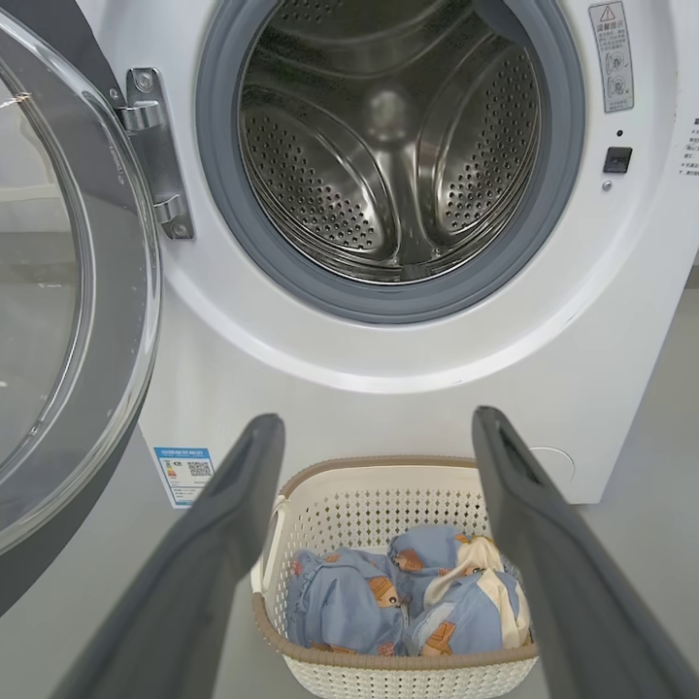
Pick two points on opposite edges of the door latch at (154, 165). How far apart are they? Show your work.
Physical size ≈ 13.4 cm
Opposite edges: (134, 69), (170, 237)
Apparent size = √((170 - 134)² + (237 - 69)²) = 172 px
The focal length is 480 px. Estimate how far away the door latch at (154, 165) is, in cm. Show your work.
Distance from the camera = focal length × physical size / apparent size = 480 × 13.4 / 172 = 37.4 cm
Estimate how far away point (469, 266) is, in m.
0.47
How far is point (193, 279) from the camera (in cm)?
45.4
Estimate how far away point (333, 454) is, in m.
0.56
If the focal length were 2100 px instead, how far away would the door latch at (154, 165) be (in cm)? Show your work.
Distance from the camera = focal length × physical size / apparent size = 2100 × 13.4 / 172 = 163.6 cm
